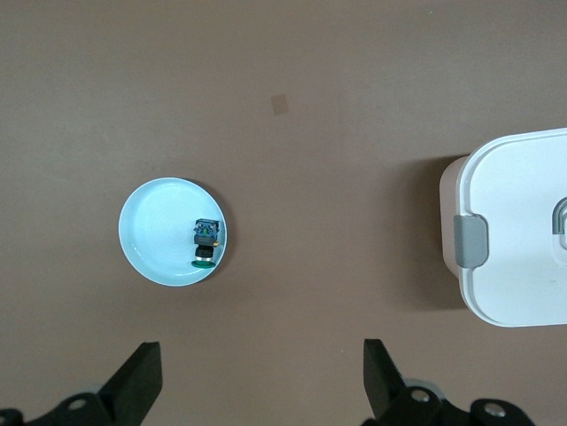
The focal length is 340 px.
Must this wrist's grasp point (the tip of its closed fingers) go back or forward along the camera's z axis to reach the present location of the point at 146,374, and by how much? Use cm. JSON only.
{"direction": "back", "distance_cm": 3.0}

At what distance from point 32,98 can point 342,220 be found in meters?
0.56

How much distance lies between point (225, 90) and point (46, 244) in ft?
1.37

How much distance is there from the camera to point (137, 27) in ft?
1.78

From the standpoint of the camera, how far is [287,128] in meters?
0.55

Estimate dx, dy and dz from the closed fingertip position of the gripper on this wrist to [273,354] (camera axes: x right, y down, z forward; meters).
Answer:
(-0.013, 0.183, 0.446)

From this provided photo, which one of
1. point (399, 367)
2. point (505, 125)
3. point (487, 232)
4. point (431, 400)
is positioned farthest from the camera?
point (399, 367)

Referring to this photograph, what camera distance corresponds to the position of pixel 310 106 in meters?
0.54

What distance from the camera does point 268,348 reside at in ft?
2.00

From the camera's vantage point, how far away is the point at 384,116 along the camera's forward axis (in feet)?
1.77

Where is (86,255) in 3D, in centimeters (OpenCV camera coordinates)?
(-35.5, 6.8, 60.5)

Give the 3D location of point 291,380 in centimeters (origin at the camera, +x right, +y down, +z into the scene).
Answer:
(1.0, 29.4, 61.6)

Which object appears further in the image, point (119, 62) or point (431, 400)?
point (119, 62)

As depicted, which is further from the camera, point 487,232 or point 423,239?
point 423,239

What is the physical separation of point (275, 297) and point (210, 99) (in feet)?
1.14

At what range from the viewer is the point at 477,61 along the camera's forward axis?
519mm

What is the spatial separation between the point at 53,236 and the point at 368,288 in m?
0.56

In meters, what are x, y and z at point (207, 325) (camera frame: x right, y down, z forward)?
(-0.140, 0.193, 0.610)

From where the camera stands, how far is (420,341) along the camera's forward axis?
1.934 feet

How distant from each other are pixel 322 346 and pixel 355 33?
0.52 meters

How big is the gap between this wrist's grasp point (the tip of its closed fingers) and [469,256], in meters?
0.33

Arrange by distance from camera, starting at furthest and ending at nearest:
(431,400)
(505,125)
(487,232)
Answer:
(505,125)
(487,232)
(431,400)

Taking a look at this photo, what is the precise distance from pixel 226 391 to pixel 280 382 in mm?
103

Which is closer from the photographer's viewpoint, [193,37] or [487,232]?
[487,232]

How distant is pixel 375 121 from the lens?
0.54m

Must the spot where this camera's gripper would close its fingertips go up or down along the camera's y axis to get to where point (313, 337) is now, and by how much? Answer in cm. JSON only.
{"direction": "down", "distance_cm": 14.9}

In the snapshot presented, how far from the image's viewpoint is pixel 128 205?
0.57 m
